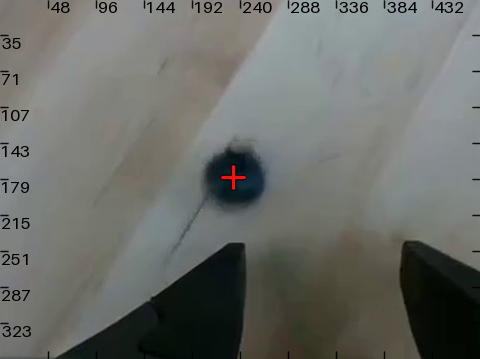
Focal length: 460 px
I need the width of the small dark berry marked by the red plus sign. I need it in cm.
1.5 centimeters.
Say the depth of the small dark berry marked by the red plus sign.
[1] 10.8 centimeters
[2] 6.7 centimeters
1
